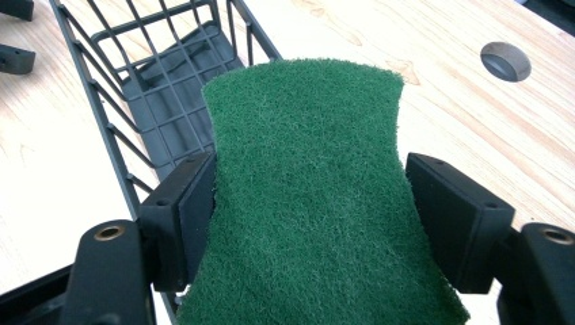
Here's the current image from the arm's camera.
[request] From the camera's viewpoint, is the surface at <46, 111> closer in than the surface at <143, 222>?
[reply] no
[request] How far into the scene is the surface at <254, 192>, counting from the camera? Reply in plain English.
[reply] About 0.086 m from the camera.
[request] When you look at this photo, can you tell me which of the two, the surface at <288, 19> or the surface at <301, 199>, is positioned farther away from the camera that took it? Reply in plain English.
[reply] I think the surface at <288, 19>.
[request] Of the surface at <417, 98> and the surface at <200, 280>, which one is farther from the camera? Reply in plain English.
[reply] The surface at <417, 98> is further away.
